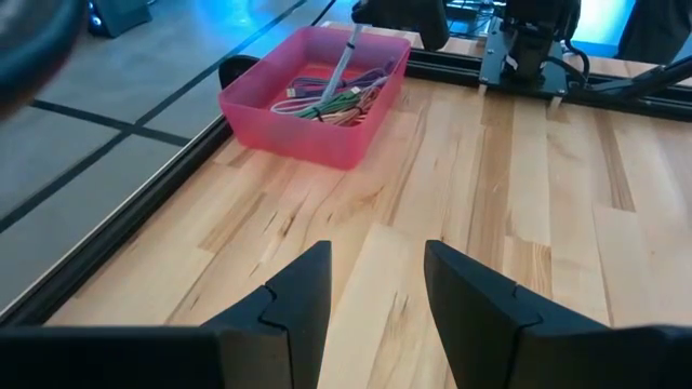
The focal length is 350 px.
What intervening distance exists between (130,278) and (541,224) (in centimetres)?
41.3

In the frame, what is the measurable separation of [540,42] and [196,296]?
0.542 m

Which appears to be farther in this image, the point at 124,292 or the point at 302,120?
the point at 302,120

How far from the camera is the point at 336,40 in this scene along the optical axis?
585mm

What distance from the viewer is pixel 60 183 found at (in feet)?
5.296

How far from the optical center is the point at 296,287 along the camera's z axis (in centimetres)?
7.3

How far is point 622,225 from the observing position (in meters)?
0.363

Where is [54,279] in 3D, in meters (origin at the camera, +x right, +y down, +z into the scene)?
(-0.268, 0.074, 0.315)

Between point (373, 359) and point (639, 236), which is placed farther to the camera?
point (639, 236)

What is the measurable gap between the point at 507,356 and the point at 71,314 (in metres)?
0.370

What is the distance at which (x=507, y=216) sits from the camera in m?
0.374

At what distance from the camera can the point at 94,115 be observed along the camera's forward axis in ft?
6.633

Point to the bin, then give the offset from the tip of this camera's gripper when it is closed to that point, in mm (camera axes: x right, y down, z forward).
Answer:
[315,134], offset (-48, -91, 289)

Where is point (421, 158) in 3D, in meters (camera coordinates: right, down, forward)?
(0.092, -0.050, 0.443)

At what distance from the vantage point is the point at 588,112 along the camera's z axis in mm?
508

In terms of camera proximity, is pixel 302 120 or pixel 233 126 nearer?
pixel 302 120

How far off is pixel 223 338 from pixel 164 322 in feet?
1.032

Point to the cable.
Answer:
(344, 58)

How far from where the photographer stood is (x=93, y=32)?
9.330 ft
